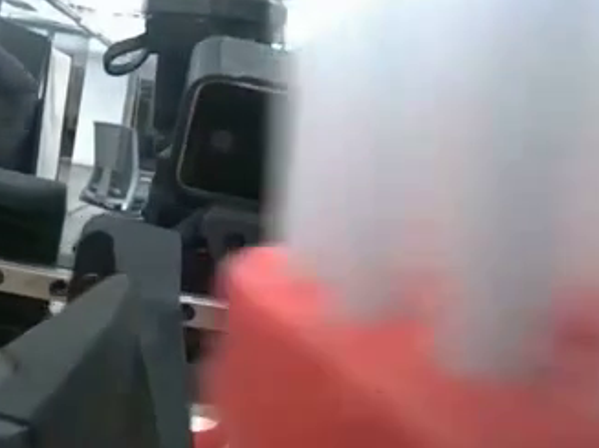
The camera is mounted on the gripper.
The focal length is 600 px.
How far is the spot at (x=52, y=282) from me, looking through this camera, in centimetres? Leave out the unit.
19.1
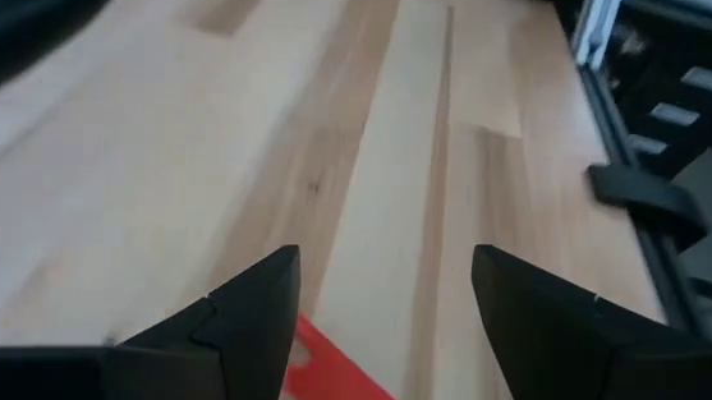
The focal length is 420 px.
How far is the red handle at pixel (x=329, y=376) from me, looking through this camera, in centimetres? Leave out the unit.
12.4
